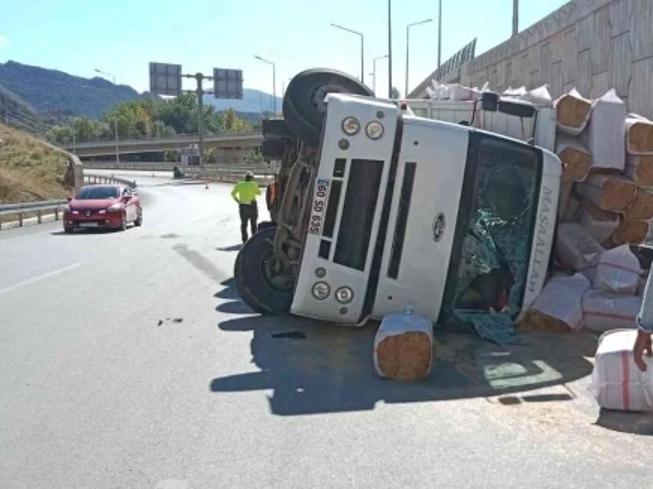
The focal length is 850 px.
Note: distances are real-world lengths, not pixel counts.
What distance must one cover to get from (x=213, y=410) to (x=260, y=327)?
3.18 metres

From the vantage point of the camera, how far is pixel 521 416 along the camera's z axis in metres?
5.73

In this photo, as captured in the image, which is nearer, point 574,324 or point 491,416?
point 491,416

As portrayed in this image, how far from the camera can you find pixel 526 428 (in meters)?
5.45

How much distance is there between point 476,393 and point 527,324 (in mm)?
2447

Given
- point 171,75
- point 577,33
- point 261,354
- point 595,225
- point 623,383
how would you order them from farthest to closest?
point 171,75 > point 577,33 > point 595,225 > point 261,354 > point 623,383

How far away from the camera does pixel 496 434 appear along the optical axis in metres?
5.33

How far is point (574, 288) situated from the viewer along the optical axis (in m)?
8.62

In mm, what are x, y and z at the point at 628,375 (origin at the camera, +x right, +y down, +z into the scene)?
(2017, 880, 5569)

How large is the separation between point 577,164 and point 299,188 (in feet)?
10.1

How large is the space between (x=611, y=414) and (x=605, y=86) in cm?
1131

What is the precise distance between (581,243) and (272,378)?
4.36 metres

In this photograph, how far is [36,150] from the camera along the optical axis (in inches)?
2147

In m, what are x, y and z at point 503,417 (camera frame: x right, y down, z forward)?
(1.20, 1.18, 5.71)

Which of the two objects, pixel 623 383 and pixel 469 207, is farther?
pixel 469 207

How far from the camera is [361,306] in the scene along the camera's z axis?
7.99 m

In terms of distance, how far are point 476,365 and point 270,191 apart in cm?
628

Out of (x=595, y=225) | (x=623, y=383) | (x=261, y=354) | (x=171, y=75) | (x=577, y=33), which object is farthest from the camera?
(x=171, y=75)

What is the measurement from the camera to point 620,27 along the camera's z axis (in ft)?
48.7

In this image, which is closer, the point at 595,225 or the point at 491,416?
the point at 491,416

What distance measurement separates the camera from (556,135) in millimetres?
9539

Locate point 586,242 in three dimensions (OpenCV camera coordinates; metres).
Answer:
(2.96, -0.03, 9.53)

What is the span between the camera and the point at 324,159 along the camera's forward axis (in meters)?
7.83
